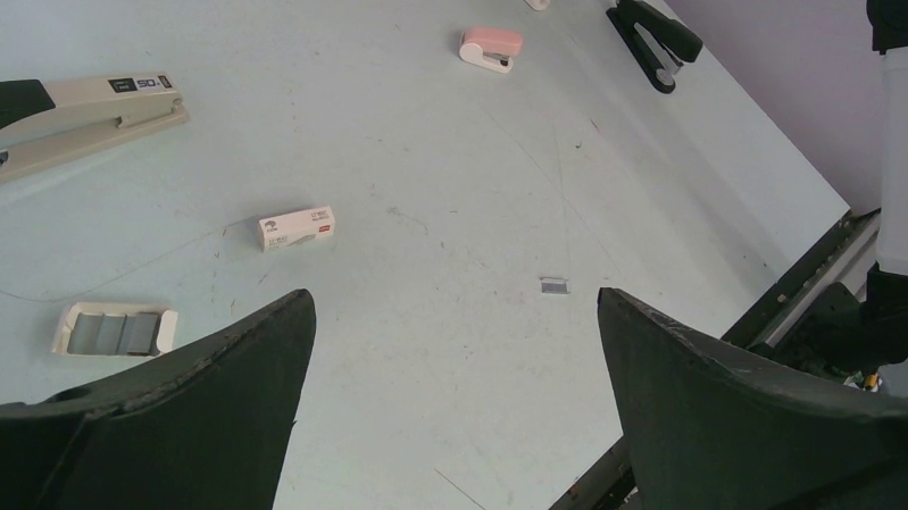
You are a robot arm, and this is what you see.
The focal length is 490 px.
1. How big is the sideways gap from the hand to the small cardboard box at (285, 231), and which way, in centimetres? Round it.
Left: 13 cm.
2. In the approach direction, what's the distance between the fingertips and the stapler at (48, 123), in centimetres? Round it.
19 cm.
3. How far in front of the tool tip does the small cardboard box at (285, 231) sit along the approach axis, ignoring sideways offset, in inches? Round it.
6 in.
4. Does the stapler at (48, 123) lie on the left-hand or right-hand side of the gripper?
Left.
